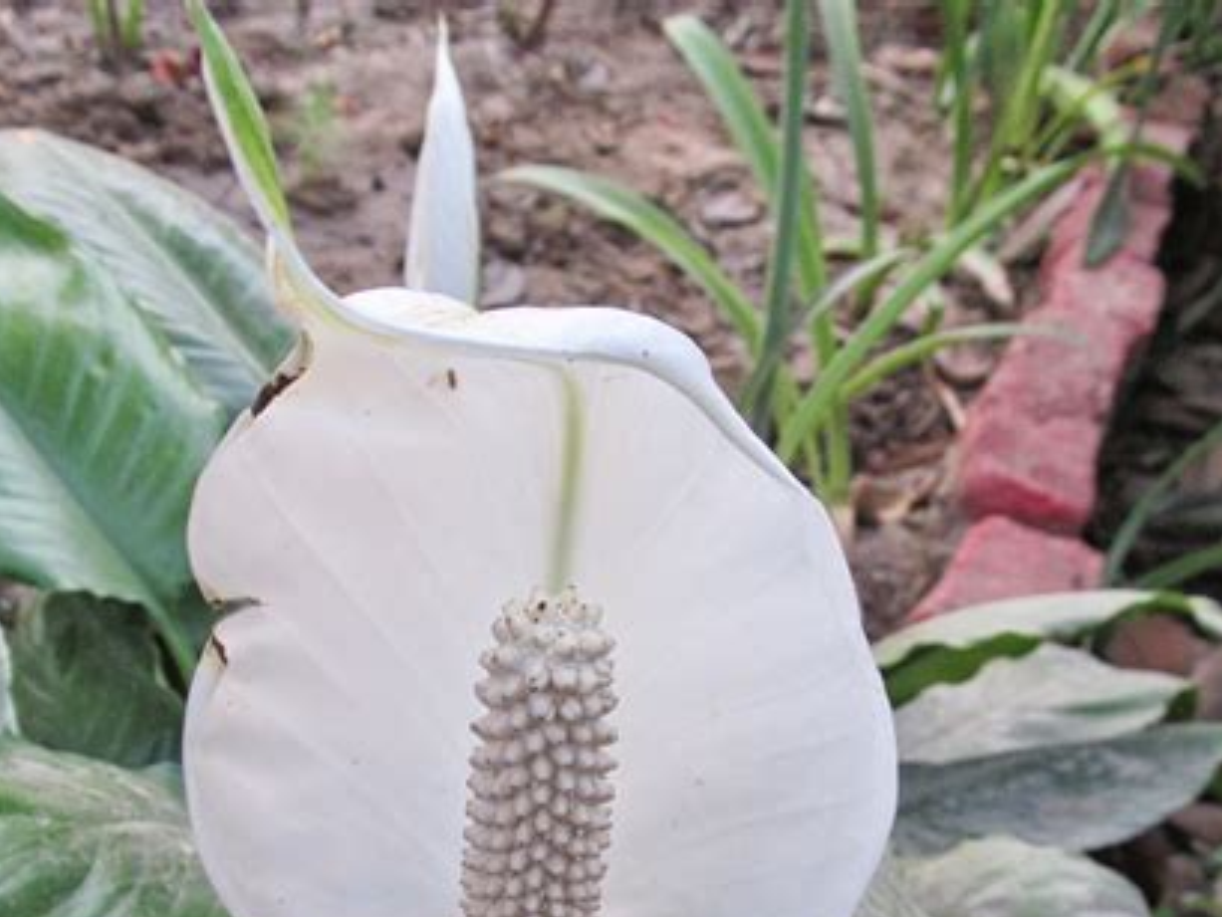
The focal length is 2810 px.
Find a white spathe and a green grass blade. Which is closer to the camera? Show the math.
White spathe: at (395, 700), depth: about 57.3 cm
Green grass blade: at (915, 288), depth: about 97.3 cm
Compare the depths: 57.3 < 97.3
Closer to the camera: white spathe
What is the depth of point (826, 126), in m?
1.281
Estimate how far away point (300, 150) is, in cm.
115.2
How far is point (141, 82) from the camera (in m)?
1.172
